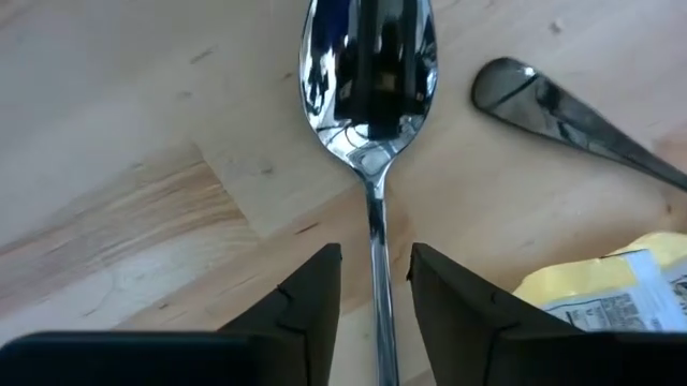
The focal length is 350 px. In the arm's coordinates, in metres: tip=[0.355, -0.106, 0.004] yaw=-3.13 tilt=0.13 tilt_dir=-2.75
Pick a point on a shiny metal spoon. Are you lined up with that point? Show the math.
Shiny metal spoon: at (368, 48)
Spot straight below the gripper: (369, 236)
Gap right in the image ≈ -0.002 m
Gap up in the image ≈ 0.062 m
Image right, in the arm's axes = (cos(yaw), sin(yaw)) = (cos(-3.13), sin(-3.13)) = (-1.000, -0.012)
Image up, in the arm's axes = (-sin(yaw), cos(yaw)) = (0.012, -1.000)
Move = gap right × image right + gap up × image up = -0.002 × (-1.000, -0.012) + 0.062 × (0.012, -1.000) = (0.003, -0.062) m
Goal = tip + move = (0.355, -0.106) + (0.003, -0.062) = (0.358, -0.168) m
Length of the move = √(0.003² + (-0.062)²) = 0.062 m
Lined up (within 0.02 m)? 0.062 ≥ 0.02, so no
